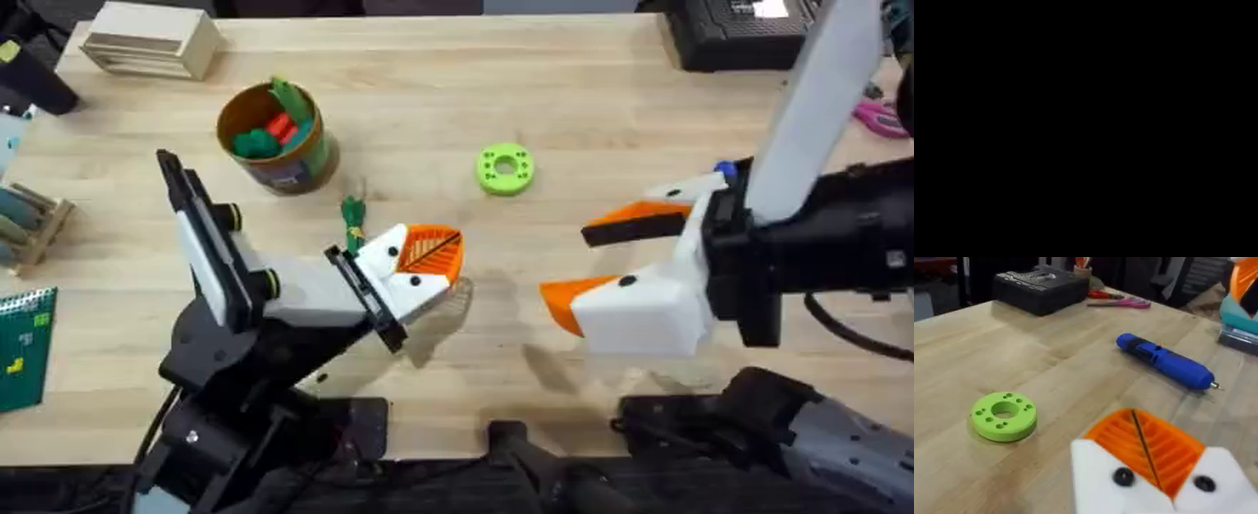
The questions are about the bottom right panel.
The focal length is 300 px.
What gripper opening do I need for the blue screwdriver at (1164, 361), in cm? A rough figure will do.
4 cm
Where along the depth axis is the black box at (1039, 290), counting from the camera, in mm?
700 mm
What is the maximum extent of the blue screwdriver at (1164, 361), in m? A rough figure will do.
0.21 m
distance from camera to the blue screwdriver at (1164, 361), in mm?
550 mm
